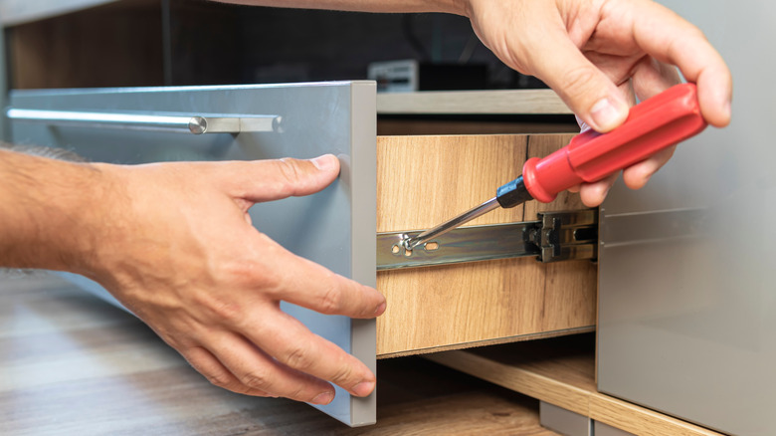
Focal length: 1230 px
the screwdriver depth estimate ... 69.3 centimetres
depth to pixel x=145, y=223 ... 68.8 centimetres
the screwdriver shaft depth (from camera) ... 76.9 centimetres
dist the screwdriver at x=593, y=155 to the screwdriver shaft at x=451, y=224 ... 11.5 centimetres
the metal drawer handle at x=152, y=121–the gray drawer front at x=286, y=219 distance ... 15.7 centimetres
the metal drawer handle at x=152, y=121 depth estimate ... 88.3 centimetres
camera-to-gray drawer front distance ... 78.8 centimetres
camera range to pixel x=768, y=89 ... 75.3 centimetres
